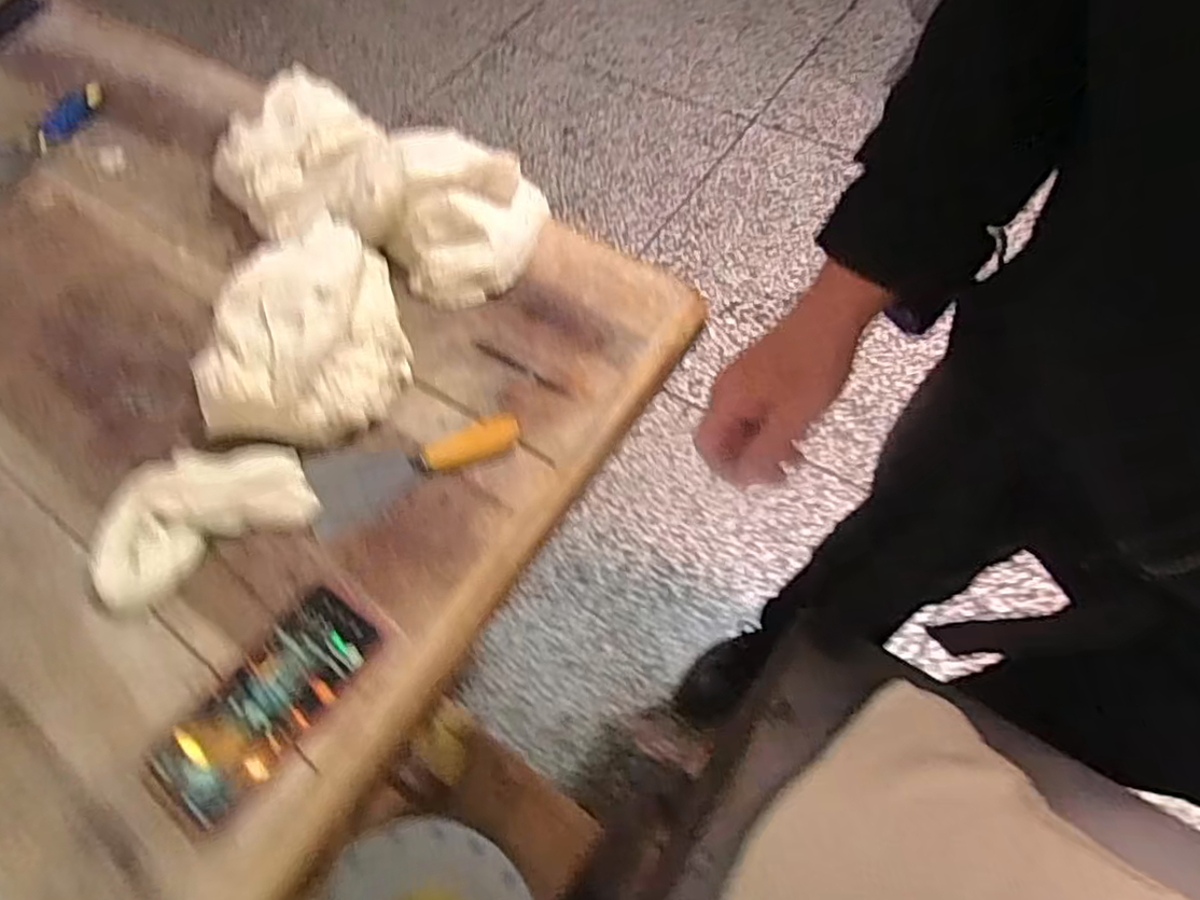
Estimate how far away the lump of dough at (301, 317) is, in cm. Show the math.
Opposite edges: (322, 215), (322, 447)
Actual size across the view ≈ 20.0 cm
Size in pixels = 447 - 215 = 232 px
Focal length ≈ 710 px
Distance = focal length * actual size / size in pixels = 710 * 20.0 / 232 = 61.2 cm
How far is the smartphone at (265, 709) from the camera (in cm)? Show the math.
Opposite edges: (361, 612), (170, 807)
Actual size across the view ≈ 18.9 cm
Size in pixels = sqrt((361 - 170)^2 + (807 - 612)^2) = 273 px
Distance = focal length * actual size / size in pixels = 710 * 18.9 / 273 = 49.2 cm
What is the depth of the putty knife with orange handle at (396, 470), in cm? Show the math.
Opposite edges: (309, 486), (520, 438)
Actual size across the view ≈ 18.0 cm
Size in pixels = sqrt((520 - 309)^2 + (486 - 438)^2) = 216 px
Distance = focal length * actual size / size in pixels = 710 * 18.0 / 216 = 59.2 cm
